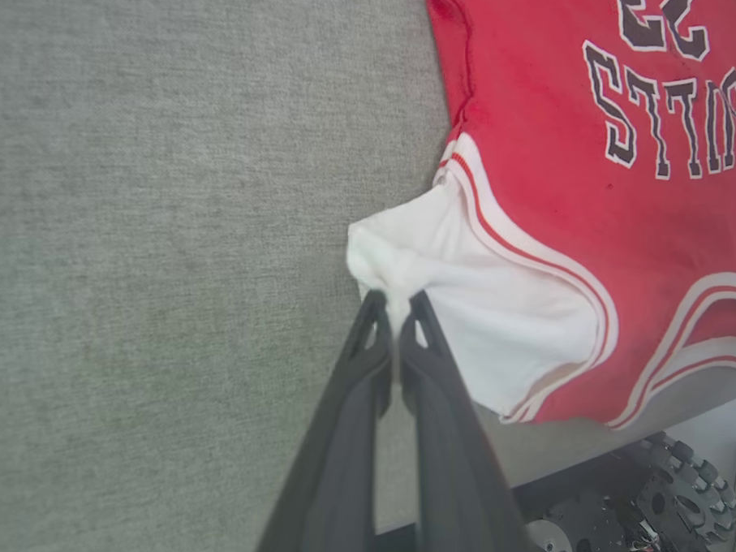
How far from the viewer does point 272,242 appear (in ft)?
0.495

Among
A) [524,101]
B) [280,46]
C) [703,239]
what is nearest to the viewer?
[280,46]

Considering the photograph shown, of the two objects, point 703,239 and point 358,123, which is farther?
point 703,239

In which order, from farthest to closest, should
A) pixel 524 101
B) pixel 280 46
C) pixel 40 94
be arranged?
pixel 524 101 → pixel 280 46 → pixel 40 94

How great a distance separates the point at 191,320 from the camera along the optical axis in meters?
0.144

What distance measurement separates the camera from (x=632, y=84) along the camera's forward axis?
0.674 feet

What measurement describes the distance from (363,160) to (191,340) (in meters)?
0.092

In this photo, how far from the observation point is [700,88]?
0.225 m

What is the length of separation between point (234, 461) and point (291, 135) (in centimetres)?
12.3

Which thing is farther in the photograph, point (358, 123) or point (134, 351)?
point (358, 123)

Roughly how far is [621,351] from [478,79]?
152mm

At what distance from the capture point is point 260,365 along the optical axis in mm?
151

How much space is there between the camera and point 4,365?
0.130 m

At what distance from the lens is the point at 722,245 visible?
0.734ft

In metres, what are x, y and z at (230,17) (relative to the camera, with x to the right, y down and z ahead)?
(-0.052, -0.098, 0.151)

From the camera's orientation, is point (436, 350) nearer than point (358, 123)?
Yes

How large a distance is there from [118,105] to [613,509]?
60.5 cm

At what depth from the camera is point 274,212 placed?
0.497ft

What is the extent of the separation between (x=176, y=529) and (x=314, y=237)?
0.115 m

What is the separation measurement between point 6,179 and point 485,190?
0.169m

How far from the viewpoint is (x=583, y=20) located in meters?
0.198

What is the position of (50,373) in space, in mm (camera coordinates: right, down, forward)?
(-101, 31, 133)

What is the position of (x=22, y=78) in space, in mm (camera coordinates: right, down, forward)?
(-112, -64, 132)
